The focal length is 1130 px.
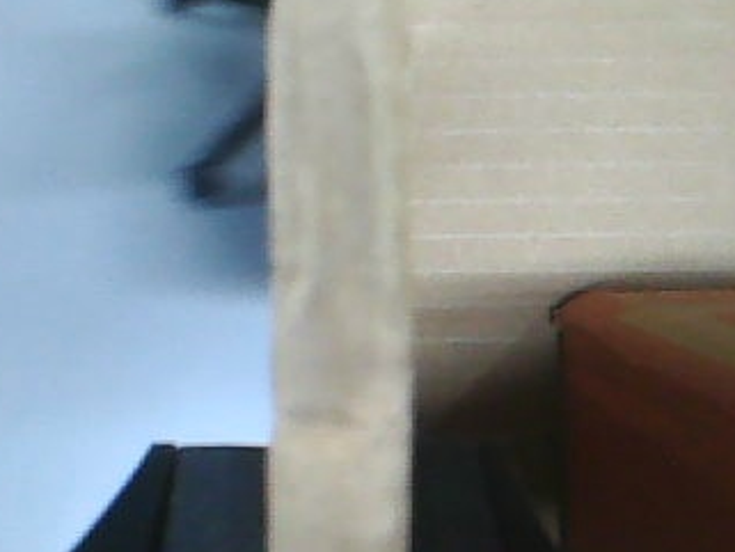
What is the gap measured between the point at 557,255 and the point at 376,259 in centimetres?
18.7

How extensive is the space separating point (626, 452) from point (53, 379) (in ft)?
2.97

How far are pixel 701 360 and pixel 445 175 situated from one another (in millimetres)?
82

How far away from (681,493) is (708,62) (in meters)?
0.10

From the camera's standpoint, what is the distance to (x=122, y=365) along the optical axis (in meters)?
1.08

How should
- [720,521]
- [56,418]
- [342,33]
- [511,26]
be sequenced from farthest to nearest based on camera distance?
[56,418]
[511,26]
[720,521]
[342,33]

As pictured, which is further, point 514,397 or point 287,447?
point 514,397

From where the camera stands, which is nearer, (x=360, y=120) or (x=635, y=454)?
(x=360, y=120)

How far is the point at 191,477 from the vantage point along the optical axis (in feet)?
0.33

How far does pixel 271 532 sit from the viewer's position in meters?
0.08

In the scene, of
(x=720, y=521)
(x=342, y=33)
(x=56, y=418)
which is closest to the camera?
(x=342, y=33)

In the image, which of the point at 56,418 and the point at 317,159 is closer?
the point at 317,159

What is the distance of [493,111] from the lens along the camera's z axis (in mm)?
259

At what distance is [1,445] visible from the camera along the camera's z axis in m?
1.06

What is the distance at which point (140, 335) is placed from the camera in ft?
3.56

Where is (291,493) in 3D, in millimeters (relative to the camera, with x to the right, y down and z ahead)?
(-5, 15, 80)

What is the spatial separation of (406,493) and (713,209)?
0.663 ft

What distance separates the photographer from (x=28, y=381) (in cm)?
106.5

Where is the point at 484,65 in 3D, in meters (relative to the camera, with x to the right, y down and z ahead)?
(0.027, -0.048, 0.258)

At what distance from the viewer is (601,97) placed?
0.26 meters

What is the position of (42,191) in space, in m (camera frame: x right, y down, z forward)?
(-0.318, -0.083, 1.094)

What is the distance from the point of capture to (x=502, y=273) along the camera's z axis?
261mm

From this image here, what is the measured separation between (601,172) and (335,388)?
0.19 meters
